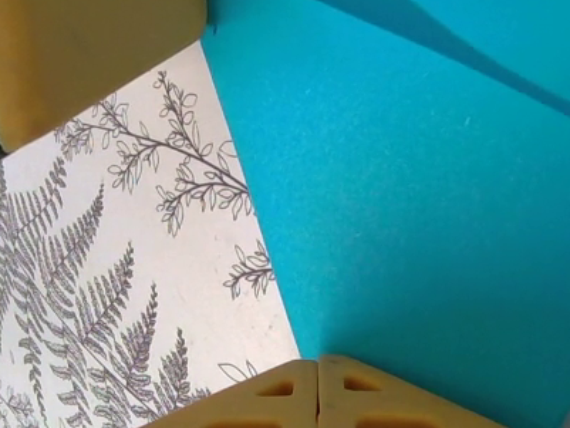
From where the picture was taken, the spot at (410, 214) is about 8 cm away.
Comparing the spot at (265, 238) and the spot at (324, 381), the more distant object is the spot at (265, 238).
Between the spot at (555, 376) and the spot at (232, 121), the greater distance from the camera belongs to the spot at (232, 121).
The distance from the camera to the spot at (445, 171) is 8 cm.
